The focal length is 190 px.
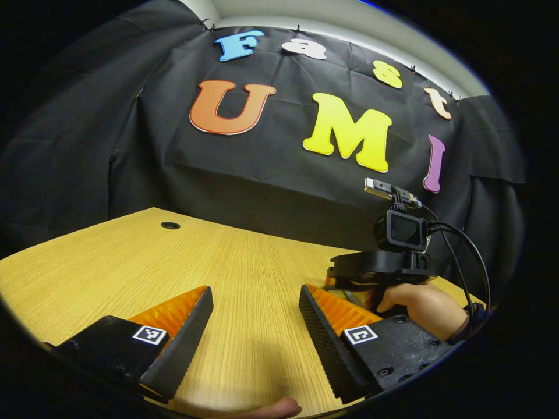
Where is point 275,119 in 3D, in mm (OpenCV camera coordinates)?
(-7, -361, 584)

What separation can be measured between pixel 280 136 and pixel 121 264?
59.8 cm

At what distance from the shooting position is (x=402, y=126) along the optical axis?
60.7 cm

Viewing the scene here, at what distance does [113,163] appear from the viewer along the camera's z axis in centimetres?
42.2

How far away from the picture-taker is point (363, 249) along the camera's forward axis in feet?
2.270

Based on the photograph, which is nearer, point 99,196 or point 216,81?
point 99,196

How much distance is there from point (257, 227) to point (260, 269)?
28.4 centimetres

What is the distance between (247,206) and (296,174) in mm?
203

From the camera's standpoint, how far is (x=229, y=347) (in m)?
0.130

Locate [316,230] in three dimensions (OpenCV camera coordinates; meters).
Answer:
(0.132, 0.084, 0.646)

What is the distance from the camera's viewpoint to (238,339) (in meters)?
0.146

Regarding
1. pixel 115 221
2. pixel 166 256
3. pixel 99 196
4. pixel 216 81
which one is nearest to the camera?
pixel 166 256

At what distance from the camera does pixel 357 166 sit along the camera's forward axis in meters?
0.616

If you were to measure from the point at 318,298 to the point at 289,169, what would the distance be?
0.522 metres

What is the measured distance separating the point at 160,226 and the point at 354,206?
0.616 m

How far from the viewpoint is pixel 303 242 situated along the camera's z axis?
0.639 m

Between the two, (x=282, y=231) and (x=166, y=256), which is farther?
(x=282, y=231)

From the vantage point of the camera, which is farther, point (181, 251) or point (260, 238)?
point (260, 238)

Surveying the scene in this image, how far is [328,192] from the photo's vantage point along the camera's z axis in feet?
2.020

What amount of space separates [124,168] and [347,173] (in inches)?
30.82

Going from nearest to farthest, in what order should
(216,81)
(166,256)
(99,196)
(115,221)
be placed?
(166,256) → (115,221) → (99,196) → (216,81)

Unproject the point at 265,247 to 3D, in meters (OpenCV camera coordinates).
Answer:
(-0.036, 0.117, 0.491)

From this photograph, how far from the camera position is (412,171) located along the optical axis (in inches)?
24.52
